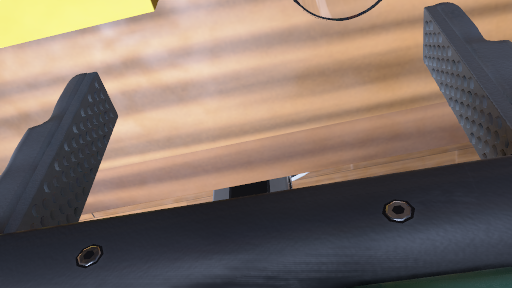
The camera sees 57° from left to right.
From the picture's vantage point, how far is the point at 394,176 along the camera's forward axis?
0.254ft

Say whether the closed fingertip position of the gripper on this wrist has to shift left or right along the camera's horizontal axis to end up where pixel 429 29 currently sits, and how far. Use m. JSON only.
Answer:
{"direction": "right", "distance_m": 0.052}

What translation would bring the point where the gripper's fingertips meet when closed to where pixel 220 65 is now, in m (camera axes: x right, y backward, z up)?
(-0.033, -0.256, 0.043)

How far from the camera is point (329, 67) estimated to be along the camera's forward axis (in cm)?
42.3

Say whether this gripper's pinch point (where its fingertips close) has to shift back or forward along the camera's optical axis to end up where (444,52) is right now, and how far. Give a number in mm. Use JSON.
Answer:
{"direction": "back", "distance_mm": 28}

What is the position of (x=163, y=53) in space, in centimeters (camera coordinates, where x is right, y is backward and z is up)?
(-8.1, -41.0, 7.9)

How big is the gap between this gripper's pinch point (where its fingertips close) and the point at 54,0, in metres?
0.25

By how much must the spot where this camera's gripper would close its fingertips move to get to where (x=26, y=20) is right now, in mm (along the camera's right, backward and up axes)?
(-177, -197, 67)

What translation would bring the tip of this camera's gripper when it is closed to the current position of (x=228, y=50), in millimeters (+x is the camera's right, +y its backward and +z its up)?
(-25, -247, 54)

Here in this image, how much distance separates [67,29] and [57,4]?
0.066 ft

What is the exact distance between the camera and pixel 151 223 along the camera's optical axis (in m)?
0.08

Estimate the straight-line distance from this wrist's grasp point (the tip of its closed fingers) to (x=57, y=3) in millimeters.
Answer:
254

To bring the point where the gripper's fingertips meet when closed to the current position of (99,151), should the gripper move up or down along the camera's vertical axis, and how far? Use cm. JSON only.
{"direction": "down", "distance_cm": 3.0}

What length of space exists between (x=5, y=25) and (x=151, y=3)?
0.12 m

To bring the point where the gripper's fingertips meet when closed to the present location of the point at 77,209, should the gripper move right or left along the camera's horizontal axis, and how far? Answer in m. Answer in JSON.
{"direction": "left", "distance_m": 0.052}

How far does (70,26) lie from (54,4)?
0.063ft

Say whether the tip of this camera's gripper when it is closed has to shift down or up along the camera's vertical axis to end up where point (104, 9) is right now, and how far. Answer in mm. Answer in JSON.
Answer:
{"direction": "up", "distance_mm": 75}

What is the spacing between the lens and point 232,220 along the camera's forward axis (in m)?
0.08

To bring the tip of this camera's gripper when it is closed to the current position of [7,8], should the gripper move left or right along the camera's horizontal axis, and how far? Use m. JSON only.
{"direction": "left", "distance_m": 0.188}

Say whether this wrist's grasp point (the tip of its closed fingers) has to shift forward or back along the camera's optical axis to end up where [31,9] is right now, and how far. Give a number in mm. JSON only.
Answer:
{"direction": "forward", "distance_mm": 192}
